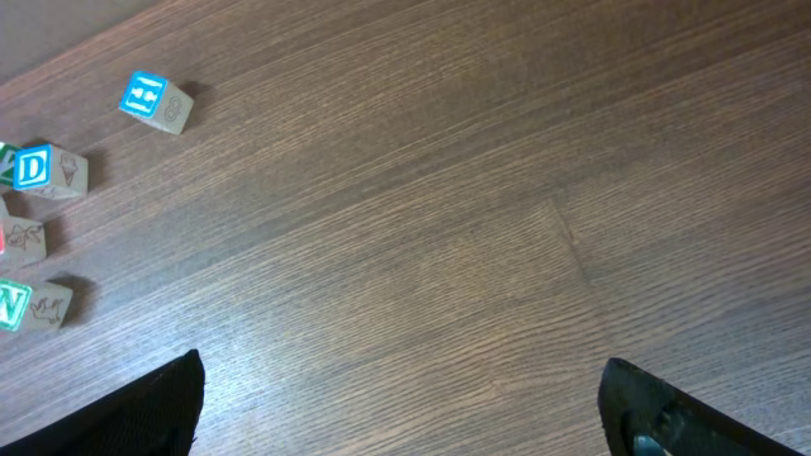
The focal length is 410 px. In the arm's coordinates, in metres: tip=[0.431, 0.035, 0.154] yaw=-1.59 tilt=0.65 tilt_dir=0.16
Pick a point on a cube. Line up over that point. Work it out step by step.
Cube: at (156, 101)
Going straight down, the gripper lands at: (437, 339)
Offset right in the image: about -0.193 m
Offset up in the image: about 0.158 m
Image right, in the arm's axes = (cos(yaw), sin(yaw)) = (cos(-1.59), sin(-1.59)) = (-0.019, -1.000)
Image up, in the arm's axes = (-sin(yaw), cos(yaw)) = (1.000, -0.019)
Move = offset right * image right + offset up * image up = -0.193 * (-0.019, -1.000) + 0.158 * (1.000, -0.019) = (0.162, 0.190) m
Goal = tip + move = (0.431, 0.035) + (0.162, 0.190) = (0.593, 0.225) m
Length of the move = sqrt(0.162^2 + 0.190^2) = 0.250 m
Lined up before moving (within 0.02 m)? 0.250 >= 0.02, so no
